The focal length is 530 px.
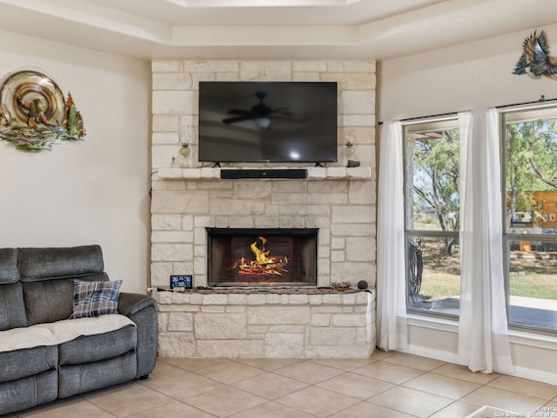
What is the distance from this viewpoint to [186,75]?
4.97 meters

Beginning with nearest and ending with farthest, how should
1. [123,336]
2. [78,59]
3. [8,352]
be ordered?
[8,352] → [123,336] → [78,59]

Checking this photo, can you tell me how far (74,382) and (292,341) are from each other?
1.90 meters

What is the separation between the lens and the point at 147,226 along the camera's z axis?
509 centimetres

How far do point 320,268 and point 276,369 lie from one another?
1076 mm

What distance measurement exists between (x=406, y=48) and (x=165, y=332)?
10.9 feet

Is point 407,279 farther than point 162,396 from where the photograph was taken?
Yes

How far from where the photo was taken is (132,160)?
16.4 feet

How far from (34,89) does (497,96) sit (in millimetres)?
3810

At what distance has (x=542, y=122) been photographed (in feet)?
13.9

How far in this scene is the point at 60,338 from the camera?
3496mm

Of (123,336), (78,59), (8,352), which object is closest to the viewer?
(8,352)

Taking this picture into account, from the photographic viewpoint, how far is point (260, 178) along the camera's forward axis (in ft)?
15.3

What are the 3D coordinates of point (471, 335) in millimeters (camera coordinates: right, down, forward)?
(1581, 1036, 4385)

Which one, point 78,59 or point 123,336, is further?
point 78,59

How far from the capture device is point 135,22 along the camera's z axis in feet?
14.2

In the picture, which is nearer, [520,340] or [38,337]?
[38,337]

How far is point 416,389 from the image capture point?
3.92 m

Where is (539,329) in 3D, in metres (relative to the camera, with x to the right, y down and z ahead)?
(2.07, 0.95, 4.24)

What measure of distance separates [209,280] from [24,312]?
1.68m

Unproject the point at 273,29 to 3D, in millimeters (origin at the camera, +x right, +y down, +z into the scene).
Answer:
(-43, -1550, 4582)

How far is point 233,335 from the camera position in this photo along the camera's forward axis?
4.70m

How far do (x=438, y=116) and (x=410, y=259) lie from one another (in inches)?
52.8
